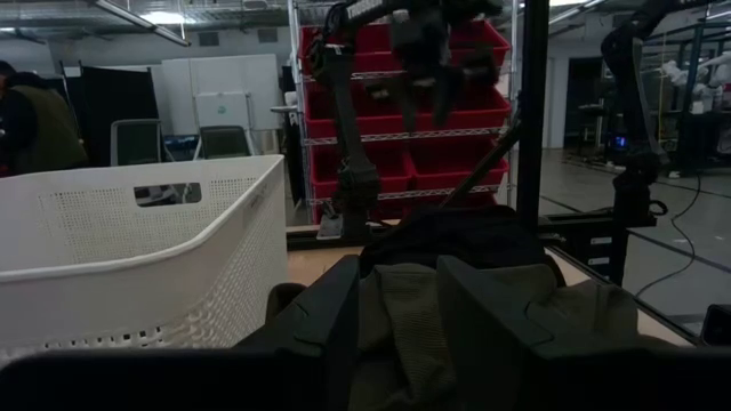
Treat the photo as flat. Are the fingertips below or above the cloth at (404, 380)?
above
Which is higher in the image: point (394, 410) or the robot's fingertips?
the robot's fingertips
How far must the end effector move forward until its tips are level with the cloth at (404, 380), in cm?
6.8 cm
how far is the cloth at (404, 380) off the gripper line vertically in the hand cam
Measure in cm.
down 10.9 cm
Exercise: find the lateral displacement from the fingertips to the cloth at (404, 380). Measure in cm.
right 1.0 cm
